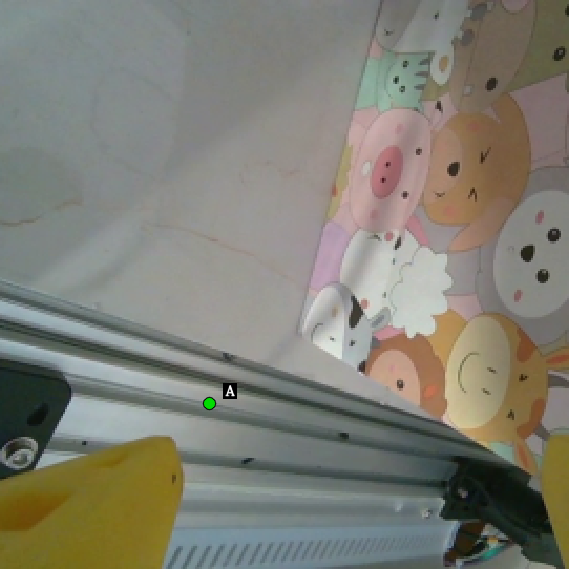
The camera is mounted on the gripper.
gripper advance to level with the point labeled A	0.147 m
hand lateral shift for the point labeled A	left: 0.087 m
